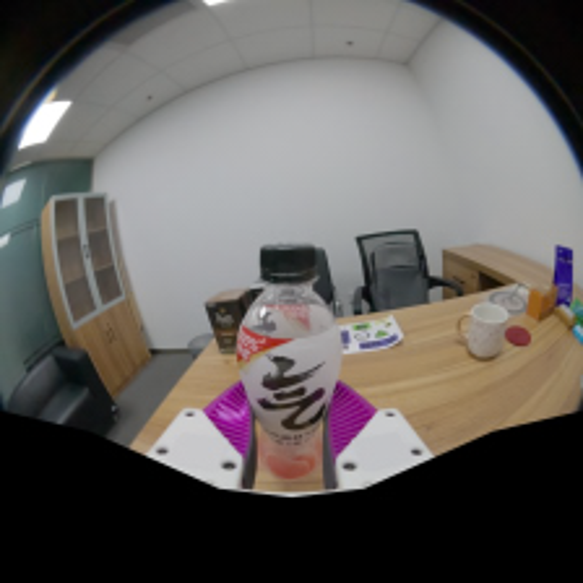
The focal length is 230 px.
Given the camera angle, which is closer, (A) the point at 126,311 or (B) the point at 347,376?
(B) the point at 347,376

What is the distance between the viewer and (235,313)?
0.517 m

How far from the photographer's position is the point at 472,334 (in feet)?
1.064

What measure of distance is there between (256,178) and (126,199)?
138.9 cm

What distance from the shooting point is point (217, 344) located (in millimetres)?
619

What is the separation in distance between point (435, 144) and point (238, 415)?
6.980 feet

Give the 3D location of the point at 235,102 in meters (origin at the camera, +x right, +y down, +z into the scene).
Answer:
(-0.471, -1.571, 1.354)

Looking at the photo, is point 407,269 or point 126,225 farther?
point 126,225

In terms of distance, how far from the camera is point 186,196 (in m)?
1.627

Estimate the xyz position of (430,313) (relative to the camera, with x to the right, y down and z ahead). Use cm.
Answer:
(38.2, 6.3, 54.1)

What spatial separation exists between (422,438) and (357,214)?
1.566 meters

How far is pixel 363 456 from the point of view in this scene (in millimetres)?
65

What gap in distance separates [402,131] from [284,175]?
1041 mm

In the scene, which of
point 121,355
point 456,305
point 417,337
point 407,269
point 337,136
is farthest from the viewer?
point 121,355

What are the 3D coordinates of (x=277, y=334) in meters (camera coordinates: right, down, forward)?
(-0.006, 0.018, 0.095)

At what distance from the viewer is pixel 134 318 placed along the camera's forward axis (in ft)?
6.173

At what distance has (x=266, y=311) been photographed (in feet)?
0.327

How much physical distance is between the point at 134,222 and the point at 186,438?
7.649 ft

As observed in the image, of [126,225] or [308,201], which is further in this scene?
[126,225]

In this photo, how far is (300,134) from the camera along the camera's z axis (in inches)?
55.68

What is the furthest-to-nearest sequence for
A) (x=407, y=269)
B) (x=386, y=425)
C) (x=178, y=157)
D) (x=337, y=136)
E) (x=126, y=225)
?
(x=126, y=225), (x=178, y=157), (x=337, y=136), (x=407, y=269), (x=386, y=425)

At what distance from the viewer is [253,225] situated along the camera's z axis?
1654 millimetres

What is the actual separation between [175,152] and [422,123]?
2137mm
